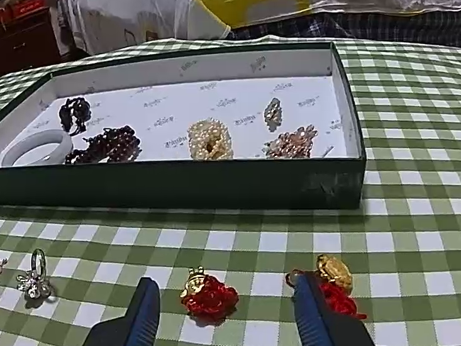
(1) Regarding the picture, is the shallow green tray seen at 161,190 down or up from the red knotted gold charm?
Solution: up
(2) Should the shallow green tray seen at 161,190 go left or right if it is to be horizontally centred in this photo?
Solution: right
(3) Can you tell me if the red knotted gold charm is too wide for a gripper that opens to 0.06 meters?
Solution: no
